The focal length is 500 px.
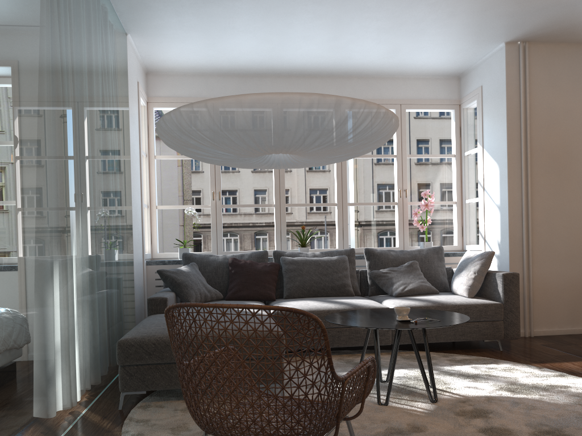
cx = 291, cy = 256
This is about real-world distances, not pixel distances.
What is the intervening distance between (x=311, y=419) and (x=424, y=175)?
5448 centimetres

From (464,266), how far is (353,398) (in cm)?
294

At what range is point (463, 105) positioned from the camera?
5604 mm

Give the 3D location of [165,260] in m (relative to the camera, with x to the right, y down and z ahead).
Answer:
(-1.26, 0.05, 5.02)

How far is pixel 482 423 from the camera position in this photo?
8.15 feet

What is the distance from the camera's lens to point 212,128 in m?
2.57

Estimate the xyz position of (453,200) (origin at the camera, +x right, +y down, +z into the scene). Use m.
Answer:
(10.80, -3.70, 33.35)

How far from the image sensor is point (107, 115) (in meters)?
3.58

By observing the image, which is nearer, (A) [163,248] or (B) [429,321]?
(B) [429,321]

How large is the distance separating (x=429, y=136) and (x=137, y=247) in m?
52.9

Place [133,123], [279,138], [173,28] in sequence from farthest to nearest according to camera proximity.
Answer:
[133,123] → [173,28] → [279,138]

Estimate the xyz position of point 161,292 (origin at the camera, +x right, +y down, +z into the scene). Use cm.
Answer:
(-107, 31, 417)

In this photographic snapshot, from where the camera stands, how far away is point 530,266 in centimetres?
476

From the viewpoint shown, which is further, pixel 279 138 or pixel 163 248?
pixel 163 248

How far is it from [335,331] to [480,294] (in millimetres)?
1479

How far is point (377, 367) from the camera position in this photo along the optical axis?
2.86 meters

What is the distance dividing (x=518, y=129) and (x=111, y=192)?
3.71 m

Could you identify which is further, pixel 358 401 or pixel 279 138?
pixel 279 138

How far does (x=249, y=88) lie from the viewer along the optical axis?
17.8 feet

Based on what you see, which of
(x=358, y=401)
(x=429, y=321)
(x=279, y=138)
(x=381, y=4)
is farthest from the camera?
(x=381, y=4)

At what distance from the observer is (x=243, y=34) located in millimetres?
4408

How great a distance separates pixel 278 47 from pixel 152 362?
3229 millimetres

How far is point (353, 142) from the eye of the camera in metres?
2.82
